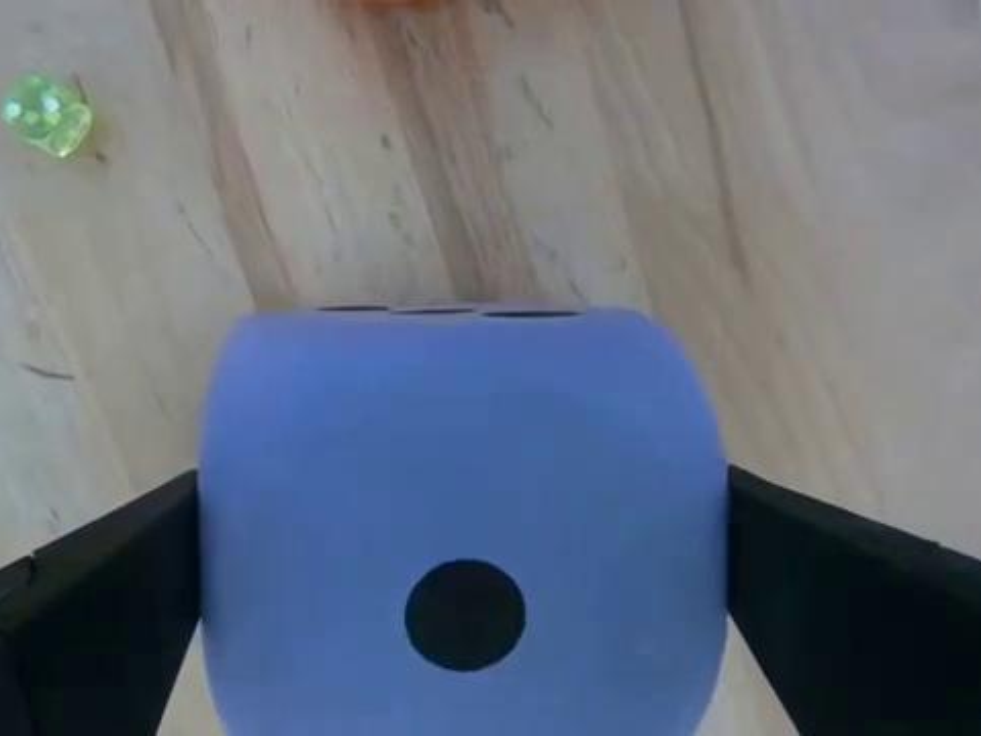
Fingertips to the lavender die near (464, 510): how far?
~0.022 m
